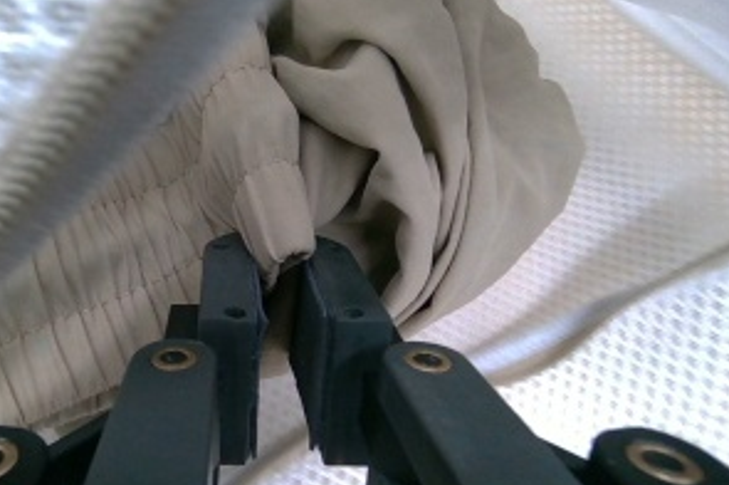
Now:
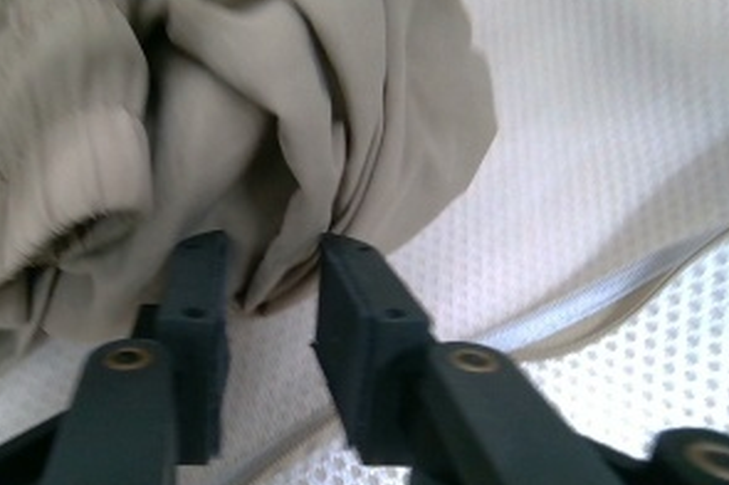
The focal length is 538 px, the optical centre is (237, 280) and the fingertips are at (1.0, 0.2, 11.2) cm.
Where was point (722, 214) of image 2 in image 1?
[644, 275]
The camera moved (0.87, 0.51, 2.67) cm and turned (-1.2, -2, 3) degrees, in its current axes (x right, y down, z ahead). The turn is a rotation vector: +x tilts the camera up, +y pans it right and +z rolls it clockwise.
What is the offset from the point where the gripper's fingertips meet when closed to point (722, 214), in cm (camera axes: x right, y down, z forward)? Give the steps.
Match in image 1: (644, 275)
Lens distortion: small
With the camera's turn undone = (644, 275) rotated by (1.2, 2, -3) degrees = (674, 241)
Disparity in x = 674 - 722 = -48 px
Pixels from centre = 674 - 237 = 437 px
Depth = (focal length * move right - pixels from centre * move ahead) / disparity = (538 * 0.87 - 437 * 2.67) / (-48) = (468.06 - 1166.79) / (-48) = -698.73 / (-48) = 14.6 cm
Right of the camera = (x - centre x) * depth / focal length = (722 - 237) * 14.6 / 538 = 13.2 cm
Down from the camera = (y - centre y) * depth / focal length = (214 - 280) * 14.6 / 538 = -1.8 cm
From the fingertips = (right, down, depth) - fingertips = (13.2, -1.8, 14.6) - (1.0, 0.2, 11.2) = (12.2, -2.0, 3.4) cm
Would closing now pinch that exact spot? no
